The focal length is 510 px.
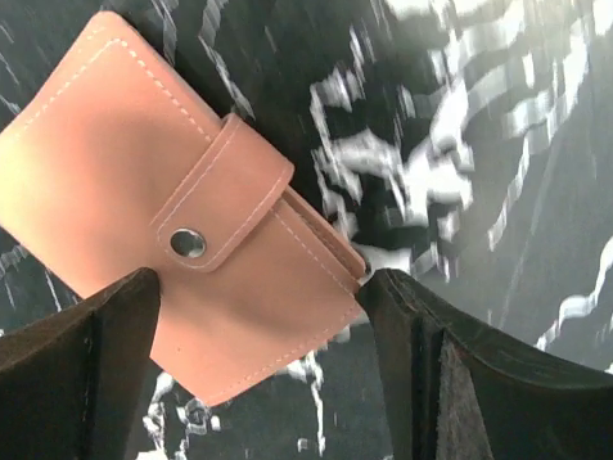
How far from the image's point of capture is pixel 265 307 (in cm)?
14.9

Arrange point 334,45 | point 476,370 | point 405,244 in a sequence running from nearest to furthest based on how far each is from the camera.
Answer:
point 476,370 → point 334,45 → point 405,244

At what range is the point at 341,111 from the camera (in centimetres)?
13.5

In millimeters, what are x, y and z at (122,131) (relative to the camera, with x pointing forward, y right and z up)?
(125, -46, 25)

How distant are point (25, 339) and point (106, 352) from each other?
0.017 m

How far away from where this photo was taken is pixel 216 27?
0.127 m

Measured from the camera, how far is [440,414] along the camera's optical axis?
8.7 cm

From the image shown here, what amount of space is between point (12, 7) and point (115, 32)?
39 millimetres

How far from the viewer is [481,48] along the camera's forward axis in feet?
0.406

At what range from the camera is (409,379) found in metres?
0.107

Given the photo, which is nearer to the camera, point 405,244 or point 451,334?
point 451,334

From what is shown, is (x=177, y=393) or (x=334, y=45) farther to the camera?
(x=177, y=393)

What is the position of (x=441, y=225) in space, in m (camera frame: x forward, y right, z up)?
(0.148, 0.039, 0.001)

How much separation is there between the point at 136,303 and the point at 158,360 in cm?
4.6

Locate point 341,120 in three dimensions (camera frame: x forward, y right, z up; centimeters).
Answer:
(13.6, 0.9, 3.0)

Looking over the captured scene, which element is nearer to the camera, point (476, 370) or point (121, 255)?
point (476, 370)

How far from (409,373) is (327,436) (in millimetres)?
105

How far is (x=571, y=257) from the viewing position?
14.9 centimetres

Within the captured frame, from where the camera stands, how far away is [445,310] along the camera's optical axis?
0.347 feet

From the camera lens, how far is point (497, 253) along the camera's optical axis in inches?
5.95

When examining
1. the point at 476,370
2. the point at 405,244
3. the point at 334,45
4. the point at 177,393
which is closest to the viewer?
the point at 476,370

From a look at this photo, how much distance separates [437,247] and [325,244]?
35 mm

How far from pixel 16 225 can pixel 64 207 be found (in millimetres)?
17
